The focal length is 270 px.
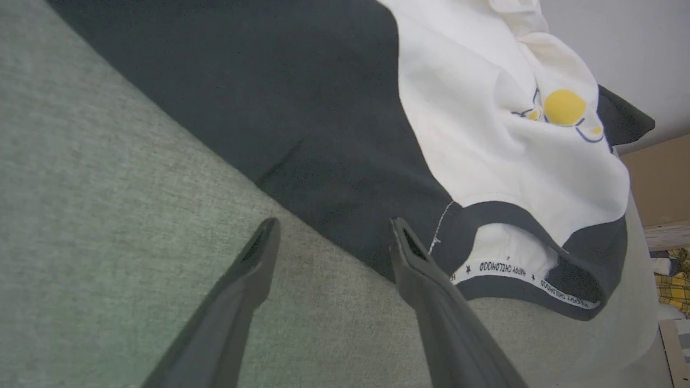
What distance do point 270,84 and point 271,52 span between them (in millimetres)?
12

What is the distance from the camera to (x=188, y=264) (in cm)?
9.8

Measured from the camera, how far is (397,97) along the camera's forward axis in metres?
0.129

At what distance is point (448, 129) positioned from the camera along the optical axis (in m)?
0.144

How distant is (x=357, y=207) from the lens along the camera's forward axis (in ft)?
0.403

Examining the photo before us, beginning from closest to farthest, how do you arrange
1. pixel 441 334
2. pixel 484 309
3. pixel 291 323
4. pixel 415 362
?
pixel 441 334
pixel 291 323
pixel 415 362
pixel 484 309

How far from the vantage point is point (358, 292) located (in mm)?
129

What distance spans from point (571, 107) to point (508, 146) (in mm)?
57

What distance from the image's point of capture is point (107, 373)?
0.084 meters

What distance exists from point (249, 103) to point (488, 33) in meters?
0.149

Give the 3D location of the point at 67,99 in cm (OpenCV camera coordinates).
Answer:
(-9.4, -3.1, 8.6)

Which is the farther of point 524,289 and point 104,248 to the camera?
point 524,289

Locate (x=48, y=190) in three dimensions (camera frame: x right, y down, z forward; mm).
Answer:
(-95, 1, 82)

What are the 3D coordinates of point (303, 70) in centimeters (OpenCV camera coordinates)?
(-1.6, -4.9, 11.2)

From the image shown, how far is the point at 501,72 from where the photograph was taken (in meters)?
0.141

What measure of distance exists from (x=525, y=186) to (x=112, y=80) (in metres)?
0.221

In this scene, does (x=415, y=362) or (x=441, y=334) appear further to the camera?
(x=415, y=362)

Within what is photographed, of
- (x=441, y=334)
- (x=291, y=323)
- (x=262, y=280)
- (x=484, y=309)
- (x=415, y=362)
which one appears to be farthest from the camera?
(x=484, y=309)

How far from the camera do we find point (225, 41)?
0.327 ft

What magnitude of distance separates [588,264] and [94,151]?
283mm

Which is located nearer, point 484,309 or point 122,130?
point 122,130

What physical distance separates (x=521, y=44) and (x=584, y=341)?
268 mm

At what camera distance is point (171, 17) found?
0.093 meters
